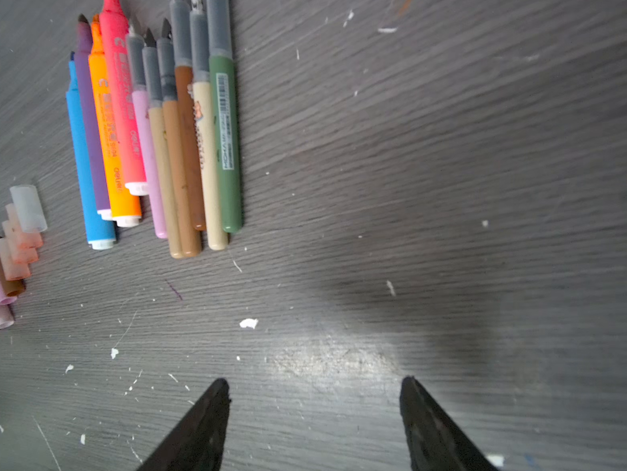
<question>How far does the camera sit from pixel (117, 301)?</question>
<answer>20.0cm</answer>
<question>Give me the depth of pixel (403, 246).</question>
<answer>11.1cm</answer>
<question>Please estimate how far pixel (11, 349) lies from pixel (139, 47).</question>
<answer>33.8cm</answer>
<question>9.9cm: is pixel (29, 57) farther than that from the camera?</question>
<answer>Yep</answer>
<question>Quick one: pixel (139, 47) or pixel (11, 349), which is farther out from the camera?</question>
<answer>Pixel (11, 349)</answer>
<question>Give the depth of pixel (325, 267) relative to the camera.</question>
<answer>12.7cm</answer>
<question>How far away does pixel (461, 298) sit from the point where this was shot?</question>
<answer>10.4cm</answer>
